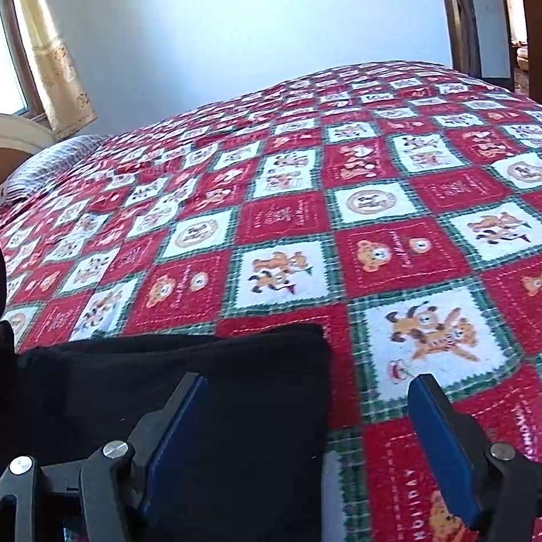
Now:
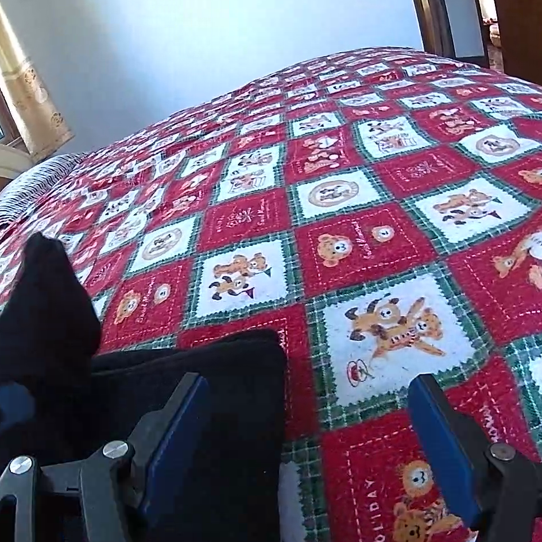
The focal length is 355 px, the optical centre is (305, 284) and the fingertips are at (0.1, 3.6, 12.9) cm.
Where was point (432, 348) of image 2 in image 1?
[467, 354]
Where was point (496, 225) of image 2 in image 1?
[526, 248]
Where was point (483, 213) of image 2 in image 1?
[513, 235]
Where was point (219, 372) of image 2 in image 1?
[257, 363]
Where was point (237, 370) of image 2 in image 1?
[277, 362]
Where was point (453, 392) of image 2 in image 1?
[487, 394]
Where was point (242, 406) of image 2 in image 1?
[281, 397]
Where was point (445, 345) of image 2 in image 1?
[480, 352]
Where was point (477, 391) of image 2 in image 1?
[510, 394]
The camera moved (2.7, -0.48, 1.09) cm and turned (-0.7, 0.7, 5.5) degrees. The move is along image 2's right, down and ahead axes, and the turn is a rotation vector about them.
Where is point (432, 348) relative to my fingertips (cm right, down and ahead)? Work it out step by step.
Match in image 1: (467, 354)
Lens distortion: too large to triangulate
Depth by eye ≈ 17.4 cm
Right of the camera ≈ 6.6 cm
Down from the camera ≈ 3.3 cm
From the fingertips = (right, down, depth) - fingertips = (6.6, 3.3, 17.4) - (0.1, 3.6, 12.9) = (6.5, -0.3, 4.5) cm
Between the fingers? no
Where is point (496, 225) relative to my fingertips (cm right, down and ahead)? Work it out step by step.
Match in image 1: (526, 248)
Lens distortion: too large to triangulate
Depth by eye ≈ 22.7 cm
Right of the camera ≈ 13.8 cm
Down from the camera ≈ -4.3 cm
From the fingertips = (right, down, depth) - fingertips = (13.8, -4.3, 22.7) - (0.1, 3.6, 12.9) = (13.7, -7.9, 9.8) cm
Between the fingers? no
